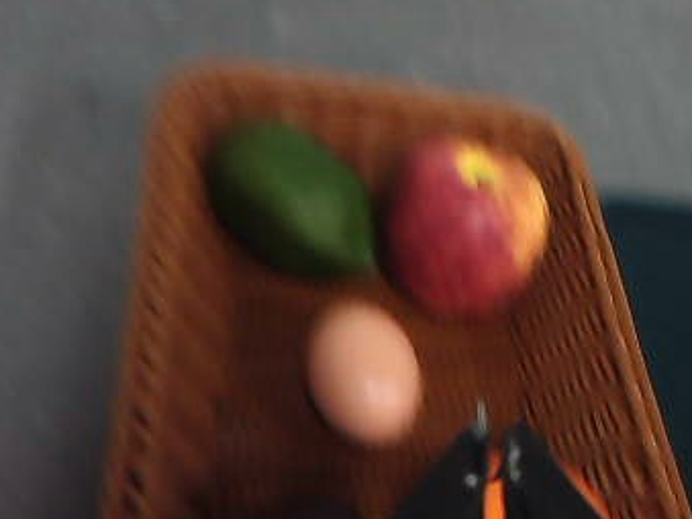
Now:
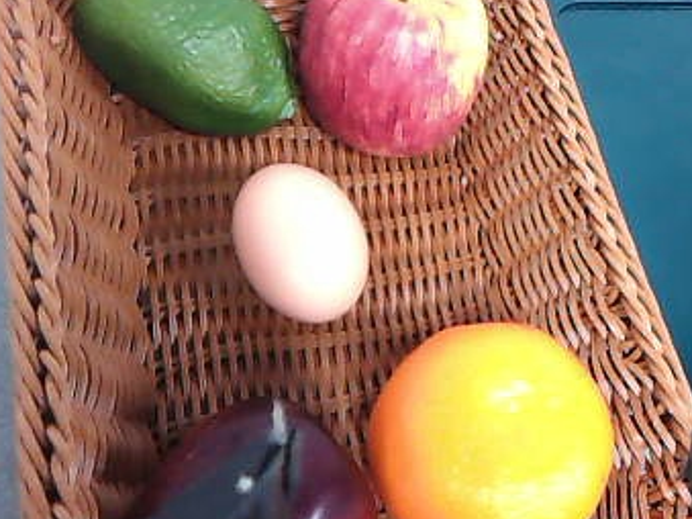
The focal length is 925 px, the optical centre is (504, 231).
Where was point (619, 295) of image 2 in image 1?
[641, 452]
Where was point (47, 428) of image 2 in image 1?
[132, 490]
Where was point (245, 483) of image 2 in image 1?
on the gripper
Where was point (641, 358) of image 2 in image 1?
[658, 512]
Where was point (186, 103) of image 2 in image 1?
[286, 248]
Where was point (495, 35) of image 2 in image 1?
[550, 224]
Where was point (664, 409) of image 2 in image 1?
out of view
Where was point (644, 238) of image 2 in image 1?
[669, 419]
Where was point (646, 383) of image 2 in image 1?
out of view
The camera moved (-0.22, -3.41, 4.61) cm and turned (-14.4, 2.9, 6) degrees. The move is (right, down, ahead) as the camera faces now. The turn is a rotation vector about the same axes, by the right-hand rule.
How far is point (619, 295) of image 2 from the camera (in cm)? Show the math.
Match in image 1: (641, 452)
Lens distortion: small
With the camera's turn undone = (641, 452) rotated by (14.4, -2.9, -6) degrees = (600, 203)
Parallax in y = 203 - 295 = -92 px
Pixels from centre = 203 - 231 = -28 px
Depth = (focal length * move down - pixels from centre * move ahead) / parallax = (925 * (-3.41) - (-28) * 4.61) / (-92) = (-3154.25 - (-129.08)) / (-92) = -3025.17 / (-92) = 32.9 cm
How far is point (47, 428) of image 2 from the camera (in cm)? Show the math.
Match in image 1: (132, 490)
Lens distortion: small
With the camera's turn undone = (132, 490) rotated by (14.4, -2.9, -6) degrees = (110, 293)
Parallax in y = 293 - 428 = -135 px
Pixels from centre = 293 - 231 = 62 px
Depth = (focal length * move down - pixels from centre * move ahead) / parallax = (925 * (-3.41) - 62 * 4.61) / (-135) = (-3154.25 - 285.82) / (-135) = -3440.07 / (-135) = 25.5 cm
